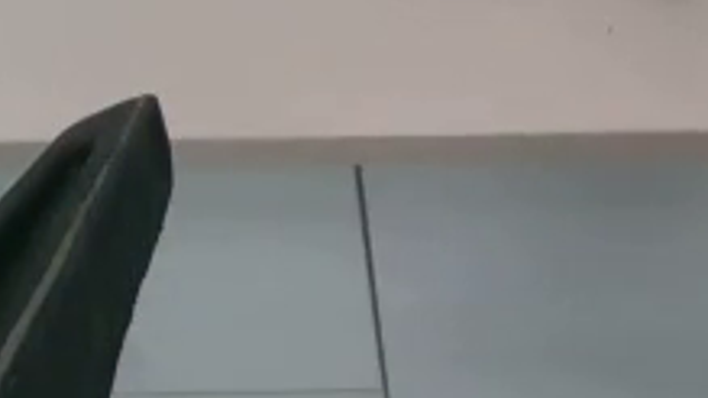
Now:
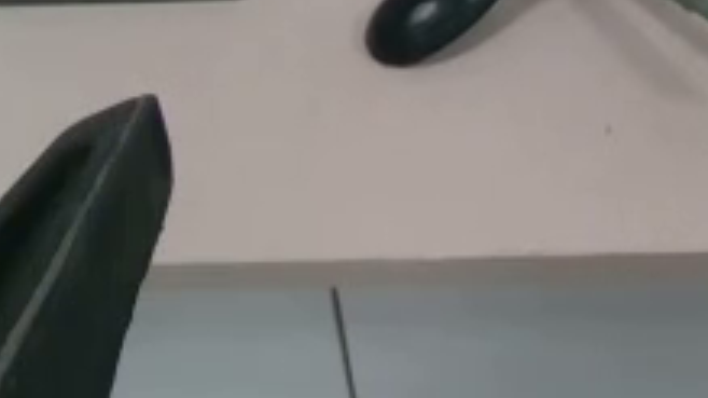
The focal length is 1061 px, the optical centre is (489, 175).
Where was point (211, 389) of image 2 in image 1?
[243, 279]
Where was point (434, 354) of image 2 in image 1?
[450, 241]
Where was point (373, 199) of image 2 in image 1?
[396, 84]
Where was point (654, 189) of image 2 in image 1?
[651, 78]
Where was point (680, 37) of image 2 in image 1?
out of view
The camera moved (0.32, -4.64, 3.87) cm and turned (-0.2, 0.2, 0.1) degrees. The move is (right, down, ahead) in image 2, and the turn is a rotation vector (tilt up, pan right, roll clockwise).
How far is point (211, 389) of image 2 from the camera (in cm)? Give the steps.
Match in image 1: (243, 279)
Lens distortion: small
Corrected for the turn = (243, 279) rotated by (0.2, -0.2, -0.1) degrees = (239, 276)
Shift in y = 276 − 389 = -113 px
Pixels from centre = 276 − 175 = 101 px
Depth = (focal length × move down − pixels from centre × move ahead) ÷ shift = (1061 × (-4.64) − 101 × 3.87) ÷ (-113) = (-4923.04 − 390.87) ÷ (-113) = -5313.91 ÷ (-113) = 47.0 cm
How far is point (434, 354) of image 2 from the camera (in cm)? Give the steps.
Match in image 1: (450, 241)
Lens distortion: small
Corrected for the turn = (450, 241) rotated by (0.2, -0.2, -0.1) degrees = (446, 237)
Shift in y = 237 − 354 = -117 px
Pixels from centre = 237 − 175 = 62 px
Depth = (focal length × move down − pixels from centre × move ahead) ÷ shift = (1061 × (-4.64) − 62 × 3.87) ÷ (-117) = (-4923.04 − 239.94) ÷ (-117) = -5162.98 ÷ (-117) = 44.1 cm
